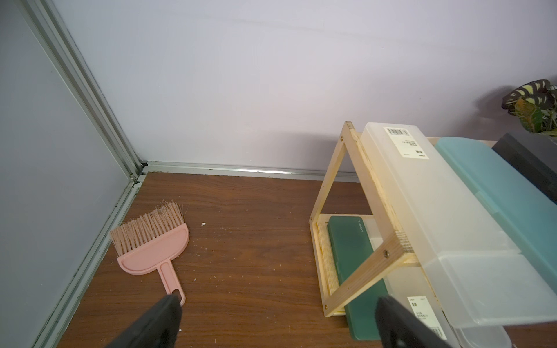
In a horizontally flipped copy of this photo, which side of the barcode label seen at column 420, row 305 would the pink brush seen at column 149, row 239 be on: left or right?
right
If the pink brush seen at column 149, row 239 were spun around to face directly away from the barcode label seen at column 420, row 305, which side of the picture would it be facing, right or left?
left
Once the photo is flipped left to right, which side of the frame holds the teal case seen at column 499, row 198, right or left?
left
